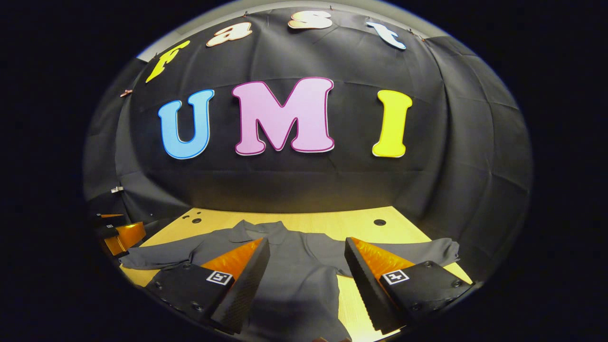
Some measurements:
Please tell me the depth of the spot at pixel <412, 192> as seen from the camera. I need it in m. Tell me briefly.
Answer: Maybe 0.661 meters.
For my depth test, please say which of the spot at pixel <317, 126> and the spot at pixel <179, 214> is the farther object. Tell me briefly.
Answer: That's the spot at pixel <179, 214>.
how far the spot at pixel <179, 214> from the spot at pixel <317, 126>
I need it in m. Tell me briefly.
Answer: Roughly 0.921 meters.
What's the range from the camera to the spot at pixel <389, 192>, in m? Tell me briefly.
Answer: Close to 0.663 meters.
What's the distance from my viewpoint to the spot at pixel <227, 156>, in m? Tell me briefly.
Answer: Around 0.554 meters.
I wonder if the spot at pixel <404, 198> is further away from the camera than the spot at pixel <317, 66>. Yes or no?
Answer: yes
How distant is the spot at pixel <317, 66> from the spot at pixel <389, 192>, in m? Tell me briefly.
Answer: The distance is about 0.709 meters.
